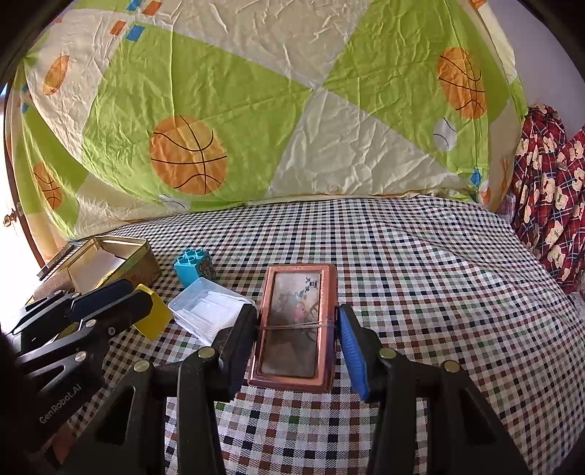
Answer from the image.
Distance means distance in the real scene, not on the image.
<question>What's the straight distance from the point at (x=262, y=440) over to the point at (x=214, y=135)?</question>
<answer>Roughly 0.400m.</answer>
<question>Estimate how far from the lens the copper-framed picture box at pixel (x=294, y=325) is.</question>
<answer>Roughly 0.109m.</answer>
<question>For this image, determine the depth of the checked cloth at pixel (x=439, y=292).</question>
<answer>Roughly 0.196m.</answer>
<question>Check whether the distance from the camera to the point at (x=214, y=135) exceeds 0.55m. Reply YES or NO.</question>
<answer>NO.</answer>
<question>Measure the straight-line distance from the checked cloth at pixel (x=439, y=292) to the copper-framed picture box at pixel (x=294, y=325).</question>
<answer>Roughly 0.173m.</answer>
<question>Say which is more distant from the camera: the point at (x=369, y=278) or the point at (x=282, y=122).</question>
<answer>The point at (x=282, y=122).</answer>
